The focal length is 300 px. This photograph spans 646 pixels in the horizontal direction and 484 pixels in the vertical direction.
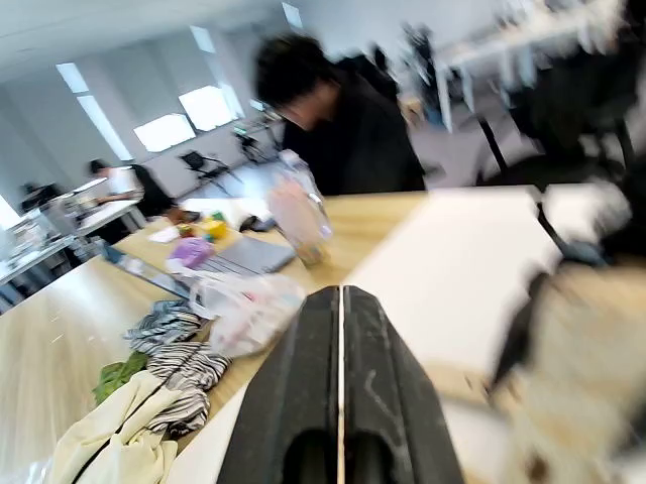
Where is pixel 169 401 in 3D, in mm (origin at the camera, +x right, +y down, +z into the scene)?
(-224, 189, 422)

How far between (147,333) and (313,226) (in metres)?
0.400

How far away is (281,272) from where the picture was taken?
694mm

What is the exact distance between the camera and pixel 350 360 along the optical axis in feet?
0.207

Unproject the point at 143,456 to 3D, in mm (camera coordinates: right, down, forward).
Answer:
(-227, 231, 367)

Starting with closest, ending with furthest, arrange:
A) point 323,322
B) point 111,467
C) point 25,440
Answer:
point 323,322
point 111,467
point 25,440

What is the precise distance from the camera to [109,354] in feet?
2.047

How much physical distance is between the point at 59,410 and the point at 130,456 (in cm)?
30.2

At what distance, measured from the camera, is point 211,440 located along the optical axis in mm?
388

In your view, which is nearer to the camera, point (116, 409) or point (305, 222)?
point (116, 409)

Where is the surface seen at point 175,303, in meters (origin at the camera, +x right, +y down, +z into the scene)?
(-0.351, 0.086, 0.685)

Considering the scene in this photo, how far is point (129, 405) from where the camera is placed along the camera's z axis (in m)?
0.401

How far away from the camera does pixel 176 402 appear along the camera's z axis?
0.430 metres

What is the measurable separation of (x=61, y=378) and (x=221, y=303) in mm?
401

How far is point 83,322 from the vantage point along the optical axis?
2.614ft

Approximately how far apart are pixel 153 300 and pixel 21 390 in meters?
0.299

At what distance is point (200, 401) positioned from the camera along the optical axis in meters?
0.436

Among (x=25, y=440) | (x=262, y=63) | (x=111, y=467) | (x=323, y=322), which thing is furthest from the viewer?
(x=262, y=63)

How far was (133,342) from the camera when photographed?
2.039ft

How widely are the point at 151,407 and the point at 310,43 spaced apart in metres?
0.921

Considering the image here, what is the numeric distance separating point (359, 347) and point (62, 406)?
71.9 centimetres

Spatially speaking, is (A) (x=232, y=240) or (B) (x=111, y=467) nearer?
(B) (x=111, y=467)
